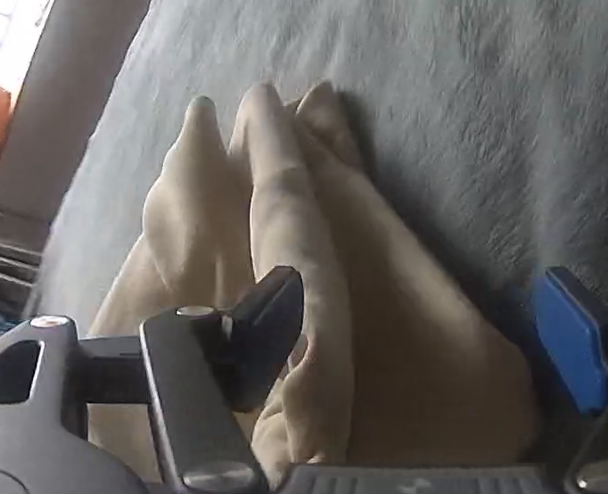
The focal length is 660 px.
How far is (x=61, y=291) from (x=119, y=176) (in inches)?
11.15

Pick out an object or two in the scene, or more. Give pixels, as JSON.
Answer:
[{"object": "beige garment", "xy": [315, 239]}]

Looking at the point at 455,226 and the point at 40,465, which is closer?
the point at 40,465

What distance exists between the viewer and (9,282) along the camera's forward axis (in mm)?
1810

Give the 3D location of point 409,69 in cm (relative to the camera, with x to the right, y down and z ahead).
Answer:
(5.1, -8.6, 31.4)

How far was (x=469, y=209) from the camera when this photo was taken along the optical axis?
0.26 meters

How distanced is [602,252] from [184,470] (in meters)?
0.17

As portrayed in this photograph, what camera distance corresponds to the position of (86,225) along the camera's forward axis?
95.7 cm

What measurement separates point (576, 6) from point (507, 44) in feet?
0.12

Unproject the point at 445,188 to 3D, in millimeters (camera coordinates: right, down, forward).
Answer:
(59, -24, 274)

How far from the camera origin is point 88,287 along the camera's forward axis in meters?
0.84

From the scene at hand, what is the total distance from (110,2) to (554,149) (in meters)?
1.63

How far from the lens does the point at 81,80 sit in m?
1.74

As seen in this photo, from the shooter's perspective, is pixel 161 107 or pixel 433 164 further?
pixel 161 107

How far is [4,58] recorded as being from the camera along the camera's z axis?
2.34 m

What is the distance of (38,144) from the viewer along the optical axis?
1850 millimetres

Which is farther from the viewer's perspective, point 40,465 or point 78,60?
point 78,60

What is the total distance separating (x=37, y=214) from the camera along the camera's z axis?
1.99 m
